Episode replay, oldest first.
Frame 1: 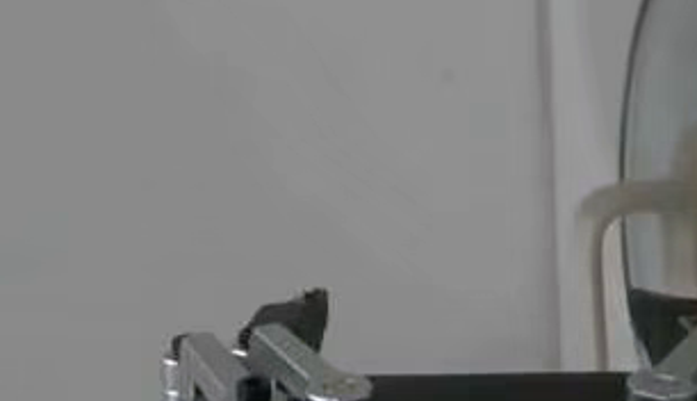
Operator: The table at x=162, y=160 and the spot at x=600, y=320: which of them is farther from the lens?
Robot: table at x=162, y=160
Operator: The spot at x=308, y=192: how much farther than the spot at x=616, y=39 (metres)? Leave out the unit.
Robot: 0.184
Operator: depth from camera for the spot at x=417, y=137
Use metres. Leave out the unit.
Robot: 0.538
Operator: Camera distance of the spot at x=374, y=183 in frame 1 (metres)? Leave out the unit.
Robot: 0.549
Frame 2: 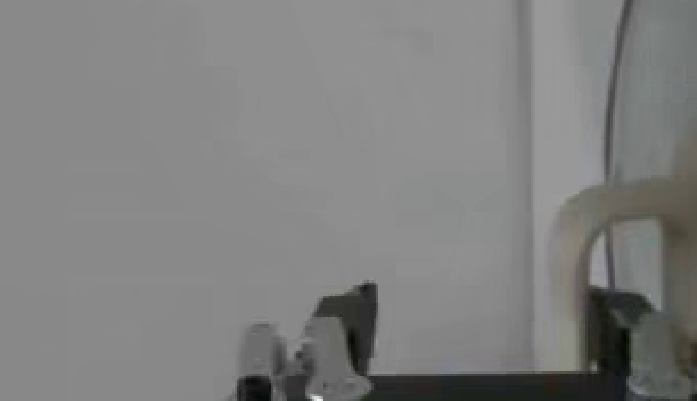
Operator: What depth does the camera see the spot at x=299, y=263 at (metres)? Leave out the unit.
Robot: 0.533
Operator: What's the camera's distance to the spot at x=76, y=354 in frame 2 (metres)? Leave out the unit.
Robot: 0.555
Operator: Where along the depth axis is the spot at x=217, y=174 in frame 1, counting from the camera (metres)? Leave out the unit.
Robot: 0.550
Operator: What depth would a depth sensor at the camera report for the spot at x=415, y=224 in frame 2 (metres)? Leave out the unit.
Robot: 0.523
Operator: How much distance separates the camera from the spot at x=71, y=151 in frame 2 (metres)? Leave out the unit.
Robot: 0.502
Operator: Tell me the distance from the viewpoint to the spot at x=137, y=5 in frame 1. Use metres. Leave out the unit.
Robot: 0.515
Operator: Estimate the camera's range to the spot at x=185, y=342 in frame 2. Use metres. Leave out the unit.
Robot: 0.554
